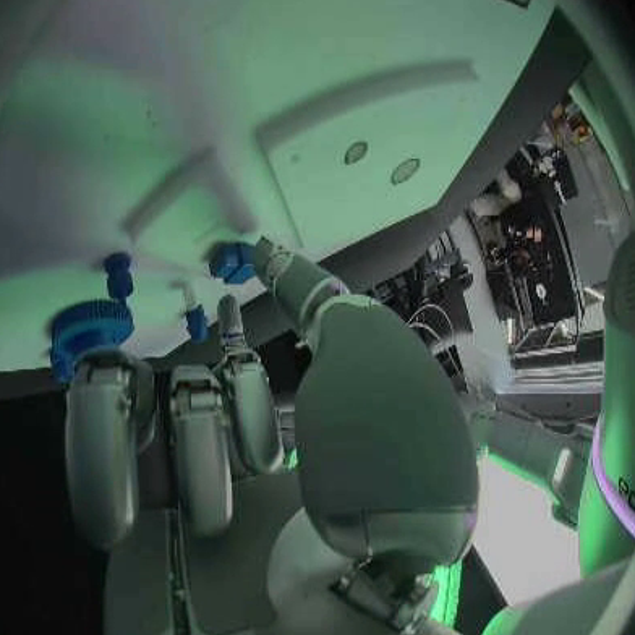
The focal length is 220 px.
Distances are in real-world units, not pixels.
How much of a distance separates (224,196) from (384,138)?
7.9cm

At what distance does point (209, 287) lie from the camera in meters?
0.16

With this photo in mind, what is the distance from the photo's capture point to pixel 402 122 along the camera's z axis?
8.7 cm

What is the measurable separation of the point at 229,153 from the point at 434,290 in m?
1.47

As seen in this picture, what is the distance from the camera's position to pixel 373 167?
0.11m

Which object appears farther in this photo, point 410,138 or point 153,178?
point 410,138

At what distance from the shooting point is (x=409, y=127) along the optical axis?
3.60 inches

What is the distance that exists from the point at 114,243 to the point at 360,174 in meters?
0.13

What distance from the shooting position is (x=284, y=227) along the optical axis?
0.449 ft

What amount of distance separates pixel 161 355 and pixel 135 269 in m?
0.20

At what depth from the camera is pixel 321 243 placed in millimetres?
183

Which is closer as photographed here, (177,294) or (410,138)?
(410,138)

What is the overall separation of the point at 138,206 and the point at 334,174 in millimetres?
92

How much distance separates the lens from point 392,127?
8.8 cm

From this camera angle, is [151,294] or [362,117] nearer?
[362,117]

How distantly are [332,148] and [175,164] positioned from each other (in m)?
0.07

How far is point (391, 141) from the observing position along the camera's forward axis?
0.320ft

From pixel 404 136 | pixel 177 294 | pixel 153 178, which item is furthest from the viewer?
pixel 177 294

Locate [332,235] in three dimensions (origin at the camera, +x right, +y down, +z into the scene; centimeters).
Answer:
(1.3, -5.5, 18.0)

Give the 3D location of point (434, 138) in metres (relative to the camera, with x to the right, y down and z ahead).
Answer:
(0.071, -0.085, 0.106)

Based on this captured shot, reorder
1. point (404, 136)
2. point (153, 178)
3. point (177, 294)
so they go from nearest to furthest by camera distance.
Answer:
point (153, 178)
point (404, 136)
point (177, 294)

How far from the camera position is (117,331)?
107 mm

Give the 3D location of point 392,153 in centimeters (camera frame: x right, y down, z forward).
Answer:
(4.3, -7.2, 10.6)
